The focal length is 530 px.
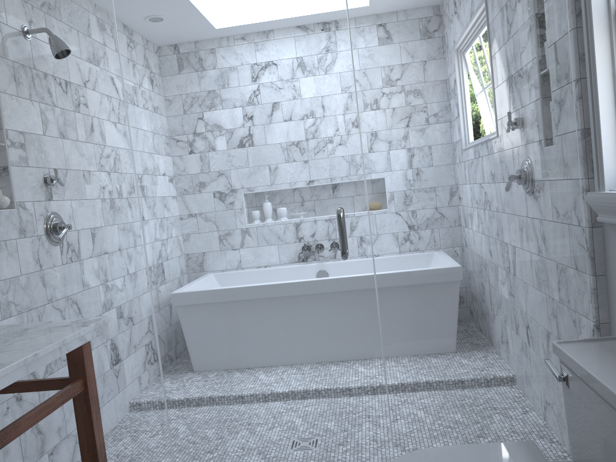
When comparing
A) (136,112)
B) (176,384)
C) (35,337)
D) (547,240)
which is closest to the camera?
(35,337)

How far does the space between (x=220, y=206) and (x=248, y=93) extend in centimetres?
147

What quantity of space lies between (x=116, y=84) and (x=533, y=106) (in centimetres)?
438

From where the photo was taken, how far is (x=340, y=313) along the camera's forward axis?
16.2 ft

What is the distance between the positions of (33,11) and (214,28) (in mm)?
1996

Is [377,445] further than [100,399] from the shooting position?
No

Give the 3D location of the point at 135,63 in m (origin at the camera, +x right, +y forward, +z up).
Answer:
(-2.06, 6.34, 1.99)

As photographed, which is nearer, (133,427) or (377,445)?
(377,445)

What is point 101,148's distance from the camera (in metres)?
5.51

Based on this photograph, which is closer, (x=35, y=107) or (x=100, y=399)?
(x=100, y=399)

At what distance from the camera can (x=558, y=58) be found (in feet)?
15.5

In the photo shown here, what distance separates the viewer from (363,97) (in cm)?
642

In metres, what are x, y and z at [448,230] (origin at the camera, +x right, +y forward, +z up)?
(1.57, 5.97, 0.00)

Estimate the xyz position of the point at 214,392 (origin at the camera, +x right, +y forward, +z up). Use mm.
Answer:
(-797, 4546, -1376)

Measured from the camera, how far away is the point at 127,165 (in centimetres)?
568

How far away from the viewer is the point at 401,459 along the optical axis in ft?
4.89

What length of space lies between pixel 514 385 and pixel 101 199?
166 inches

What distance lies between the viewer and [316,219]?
5959mm

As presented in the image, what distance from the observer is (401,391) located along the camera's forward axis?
4416mm

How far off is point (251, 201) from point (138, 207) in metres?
1.48

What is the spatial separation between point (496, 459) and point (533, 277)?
3.34 metres

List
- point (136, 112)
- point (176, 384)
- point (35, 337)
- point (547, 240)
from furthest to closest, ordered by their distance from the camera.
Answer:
1. point (136, 112)
2. point (176, 384)
3. point (547, 240)
4. point (35, 337)

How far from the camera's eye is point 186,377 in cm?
494
